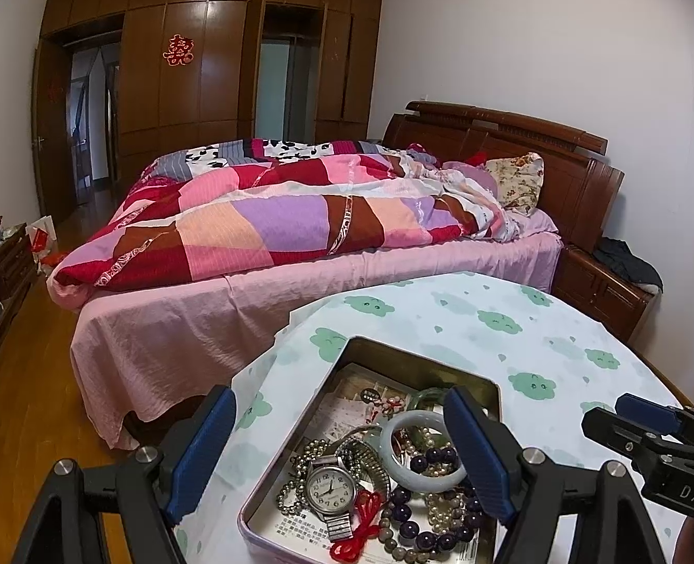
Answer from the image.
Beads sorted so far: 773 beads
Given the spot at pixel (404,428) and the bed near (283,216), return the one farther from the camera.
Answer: the bed near (283,216)
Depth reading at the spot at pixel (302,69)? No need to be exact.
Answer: 301 cm
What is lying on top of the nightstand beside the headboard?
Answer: A dark piece of cloth or clothing is lying on the nightstand.
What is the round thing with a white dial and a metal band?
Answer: It is a wristwatch.
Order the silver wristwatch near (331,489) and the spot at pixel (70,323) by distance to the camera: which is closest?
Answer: the silver wristwatch near (331,489)
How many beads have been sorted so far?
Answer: So far, 773 beads have been sorted.
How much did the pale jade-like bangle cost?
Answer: The photo can't show what the bangle cost.
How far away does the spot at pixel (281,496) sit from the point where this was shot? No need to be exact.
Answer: 18 cm
